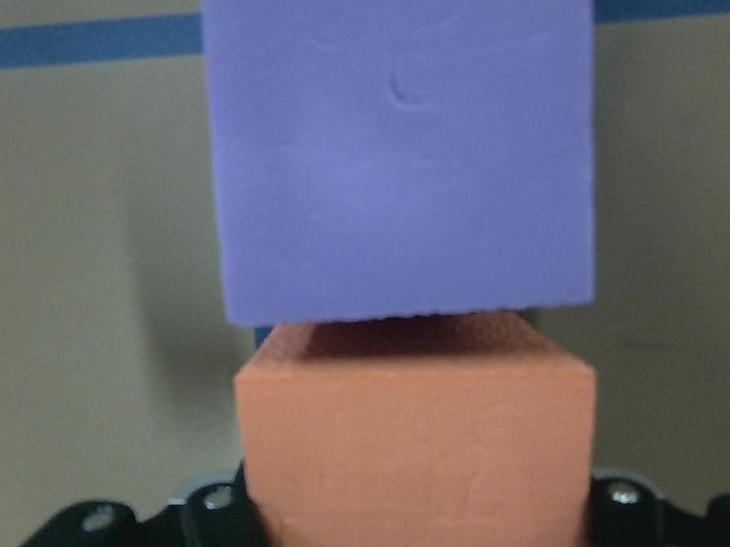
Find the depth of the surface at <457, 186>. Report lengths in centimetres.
9.4 cm
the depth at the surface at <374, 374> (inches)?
3.9 in
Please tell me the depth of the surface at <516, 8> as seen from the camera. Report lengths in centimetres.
9.1 cm
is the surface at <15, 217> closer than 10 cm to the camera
no
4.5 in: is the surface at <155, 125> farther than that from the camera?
yes
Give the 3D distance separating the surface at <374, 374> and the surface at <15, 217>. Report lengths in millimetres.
117 mm
